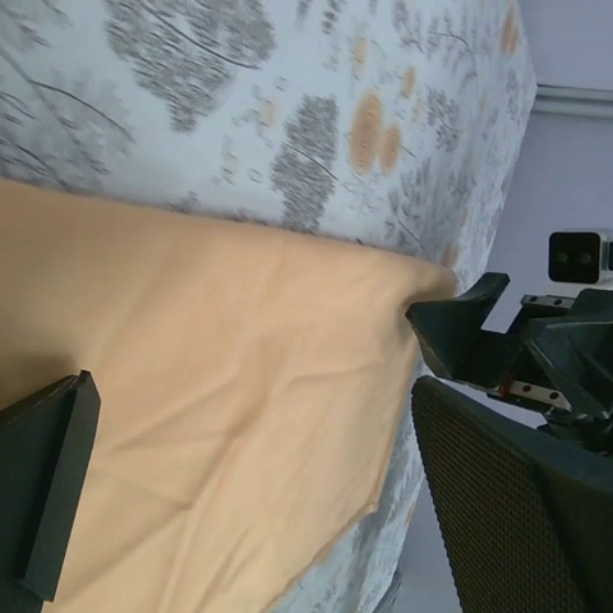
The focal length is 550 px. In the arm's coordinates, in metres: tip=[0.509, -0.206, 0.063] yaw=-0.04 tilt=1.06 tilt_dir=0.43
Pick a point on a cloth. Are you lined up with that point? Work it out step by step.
Cloth: at (309, 115)
Where the gripper would land if lowered straight down: (134, 340)
Error right in the image ≈ 0.108 m
Error up in the image ≈ 0.055 m
Image right, in the arm's axes = (cos(yaw), sin(yaw)) = (cos(-0.04), sin(-0.04)) = (0.999, -0.040)
Image up, in the arm's axes = (-sin(yaw), cos(yaw)) = (0.040, 0.999)
Move = error right × image right + error up × image up = 0.108 × (0.999, -0.040) + 0.055 × (0.040, 0.999) = (0.110, 0.051) m
Goal = tip + move = (0.509, -0.206) + (0.110, 0.051) = (0.619, -0.155) m
Length of the move = √(0.110² + 0.051²) = 0.121 m
Lined up (within 0.02 m)? 0.121 ≥ 0.02, so no
